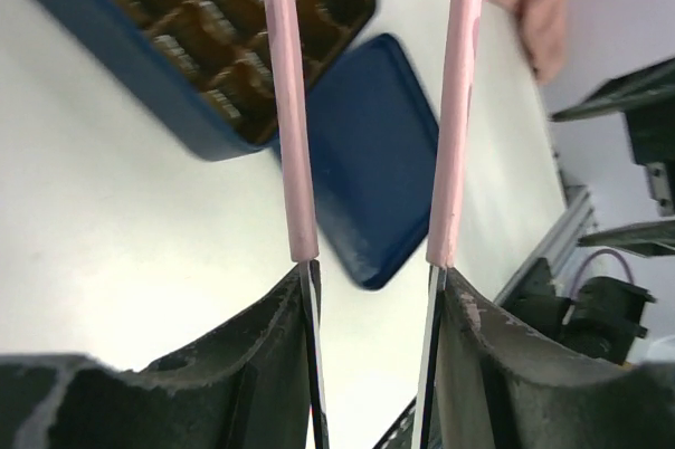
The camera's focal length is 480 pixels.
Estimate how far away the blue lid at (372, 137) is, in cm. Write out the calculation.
Physical size ~ 21.8 cm
Edges: (363, 44), (388, 279)
Apparent size = sqrt((388 - 363)**2 + (279 - 44)**2) = 236 px
Distance from the camera = focal length * physical size / apparent size = 480 * 21.8 / 236 = 44.3 cm
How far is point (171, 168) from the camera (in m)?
0.31
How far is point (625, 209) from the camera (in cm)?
79.8
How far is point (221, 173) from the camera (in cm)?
33.8
